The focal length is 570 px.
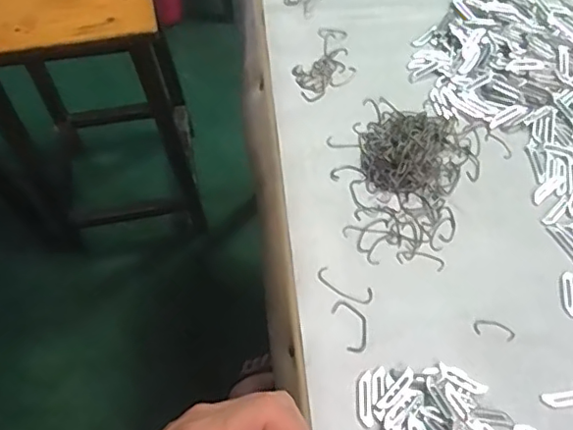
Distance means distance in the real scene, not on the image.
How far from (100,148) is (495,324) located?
1216 mm

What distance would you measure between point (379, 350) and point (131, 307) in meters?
0.966

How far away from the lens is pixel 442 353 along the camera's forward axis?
452 mm

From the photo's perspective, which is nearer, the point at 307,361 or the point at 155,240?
the point at 307,361

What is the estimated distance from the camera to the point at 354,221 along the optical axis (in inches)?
20.01

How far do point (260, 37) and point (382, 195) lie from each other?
0.227 m

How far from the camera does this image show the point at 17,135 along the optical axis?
136.8 centimetres

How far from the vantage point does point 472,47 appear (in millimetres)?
593

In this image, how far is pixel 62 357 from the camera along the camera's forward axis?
4.222 feet

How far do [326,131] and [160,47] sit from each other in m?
0.899

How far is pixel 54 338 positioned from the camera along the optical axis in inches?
51.19

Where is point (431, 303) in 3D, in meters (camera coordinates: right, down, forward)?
(0.123, 0.075, 0.473)

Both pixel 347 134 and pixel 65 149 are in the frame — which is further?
pixel 65 149

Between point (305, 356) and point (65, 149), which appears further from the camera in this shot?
point (65, 149)

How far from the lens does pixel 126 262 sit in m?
1.330

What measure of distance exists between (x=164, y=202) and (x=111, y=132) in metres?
0.286

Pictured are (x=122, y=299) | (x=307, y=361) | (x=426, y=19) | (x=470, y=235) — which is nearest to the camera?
(x=307, y=361)

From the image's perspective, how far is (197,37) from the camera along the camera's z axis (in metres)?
1.660

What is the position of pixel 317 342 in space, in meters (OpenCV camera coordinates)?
(0.025, 0.103, 0.459)

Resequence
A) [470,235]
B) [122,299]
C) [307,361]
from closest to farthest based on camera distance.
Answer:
[307,361] → [470,235] → [122,299]

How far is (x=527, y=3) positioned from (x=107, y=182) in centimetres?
115.0

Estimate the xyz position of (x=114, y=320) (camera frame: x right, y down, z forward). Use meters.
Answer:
(-0.389, 0.239, 1.310)

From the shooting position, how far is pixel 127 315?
1.312 metres
